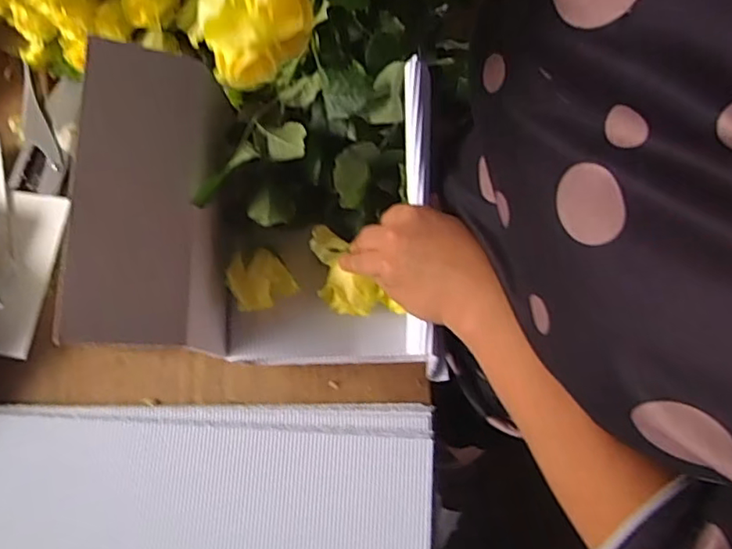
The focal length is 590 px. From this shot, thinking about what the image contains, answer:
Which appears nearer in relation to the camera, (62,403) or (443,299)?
(443,299)

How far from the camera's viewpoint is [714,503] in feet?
0.838

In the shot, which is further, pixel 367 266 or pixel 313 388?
pixel 313 388

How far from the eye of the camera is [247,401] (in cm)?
53.8

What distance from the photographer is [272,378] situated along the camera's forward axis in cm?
54.7

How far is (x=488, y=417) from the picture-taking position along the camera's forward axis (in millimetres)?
493

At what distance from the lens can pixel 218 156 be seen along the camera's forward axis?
0.425m

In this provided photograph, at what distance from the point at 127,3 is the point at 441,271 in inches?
15.94

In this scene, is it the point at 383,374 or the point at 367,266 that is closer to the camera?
the point at 367,266

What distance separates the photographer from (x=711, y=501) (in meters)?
0.257

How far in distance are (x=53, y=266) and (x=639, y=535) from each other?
53.7 centimetres

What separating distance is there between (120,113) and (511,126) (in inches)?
10.74

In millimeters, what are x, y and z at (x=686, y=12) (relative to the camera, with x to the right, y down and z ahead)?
(117, -96, 215)

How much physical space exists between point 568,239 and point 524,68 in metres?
0.082

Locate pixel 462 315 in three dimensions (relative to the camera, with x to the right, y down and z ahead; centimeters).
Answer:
(5.6, 2.4, 34.1)

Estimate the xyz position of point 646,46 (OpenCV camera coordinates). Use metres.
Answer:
(0.108, -0.088, 0.226)

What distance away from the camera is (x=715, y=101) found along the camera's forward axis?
0.691 feet

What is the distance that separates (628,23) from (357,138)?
0.238 m

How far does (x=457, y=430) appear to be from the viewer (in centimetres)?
124.3

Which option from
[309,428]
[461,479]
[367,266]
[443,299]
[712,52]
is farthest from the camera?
[461,479]

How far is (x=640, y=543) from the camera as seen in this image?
0.937 ft

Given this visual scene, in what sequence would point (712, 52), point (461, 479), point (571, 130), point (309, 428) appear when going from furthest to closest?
1. point (461, 479)
2. point (309, 428)
3. point (571, 130)
4. point (712, 52)

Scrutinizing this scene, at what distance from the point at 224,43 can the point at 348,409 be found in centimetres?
36.3
